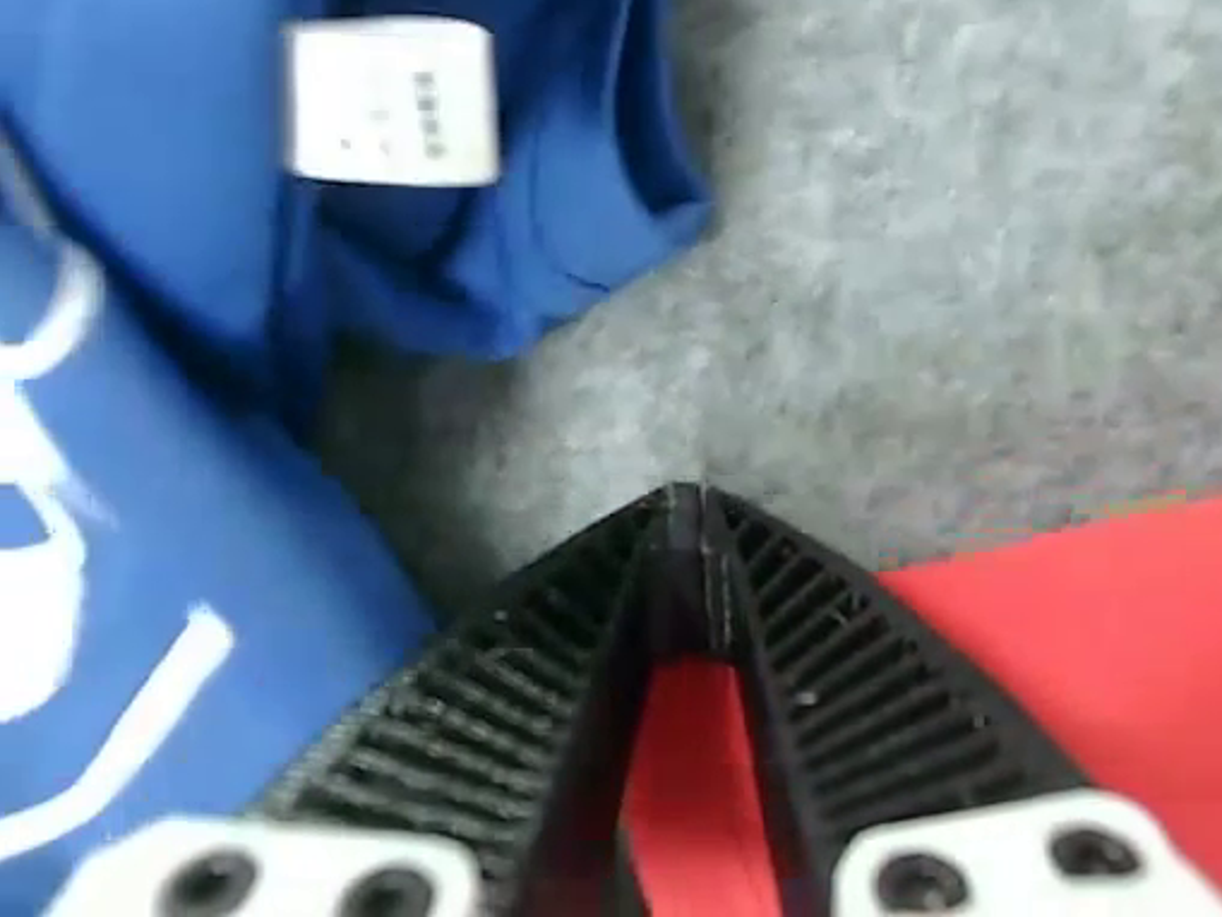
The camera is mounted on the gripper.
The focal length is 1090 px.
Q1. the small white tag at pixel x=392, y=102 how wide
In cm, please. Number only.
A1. 1.7

